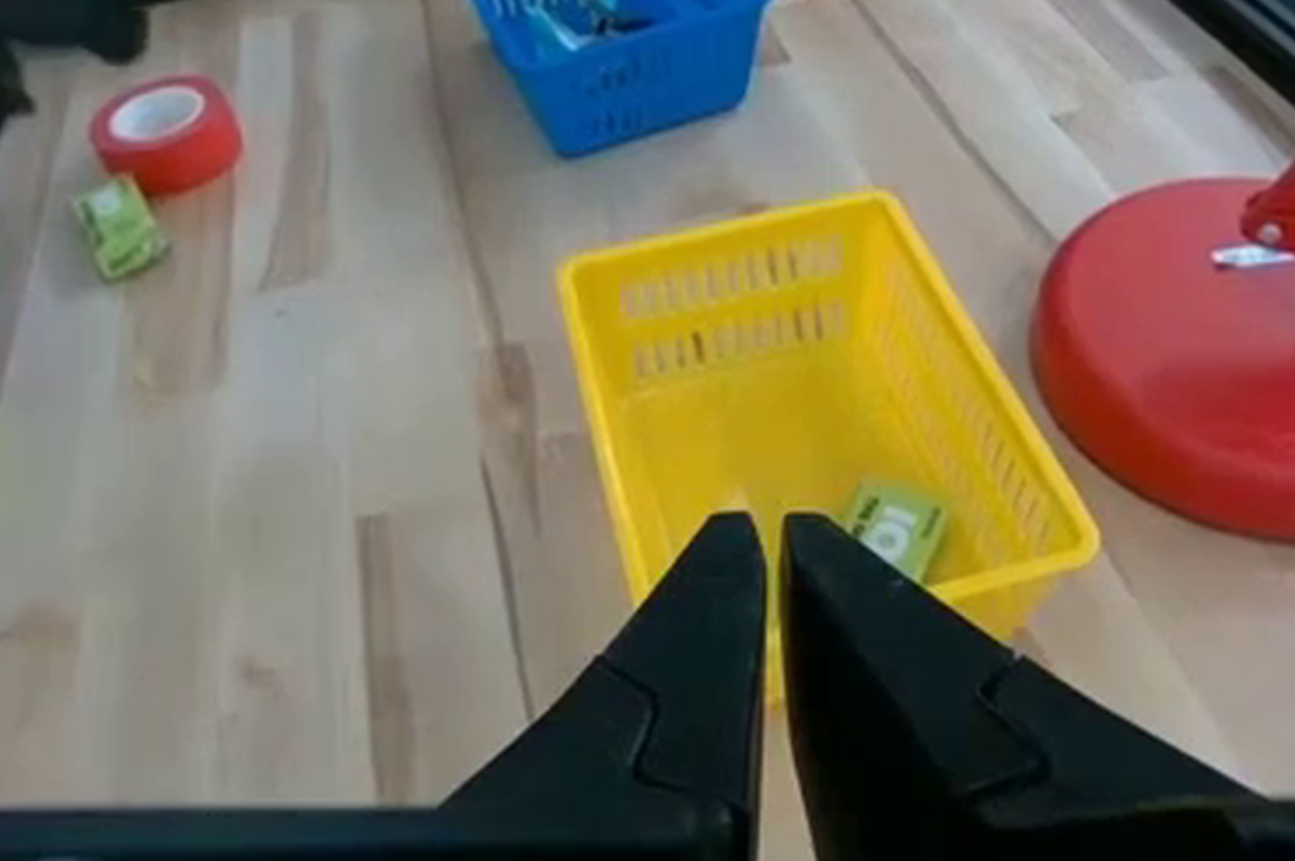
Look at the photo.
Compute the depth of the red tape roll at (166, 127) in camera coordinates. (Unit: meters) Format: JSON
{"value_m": 0.504}
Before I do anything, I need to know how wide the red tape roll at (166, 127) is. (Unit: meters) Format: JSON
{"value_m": 0.057}
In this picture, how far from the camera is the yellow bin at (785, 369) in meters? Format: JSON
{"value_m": 0.389}
